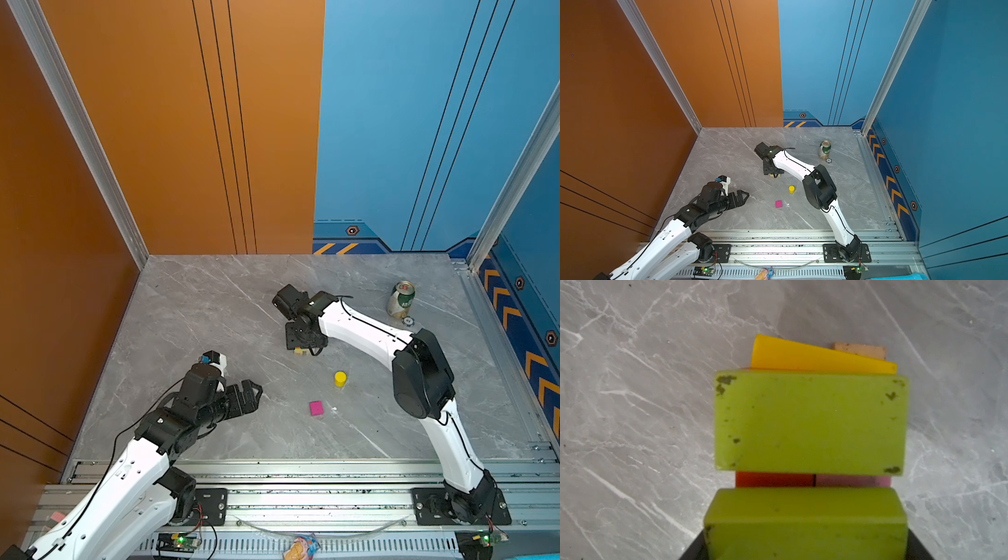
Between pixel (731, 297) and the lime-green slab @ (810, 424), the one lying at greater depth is pixel (731, 297).
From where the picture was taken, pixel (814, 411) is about 85 millimetres away.
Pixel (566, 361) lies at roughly 153 millimetres from the camera.
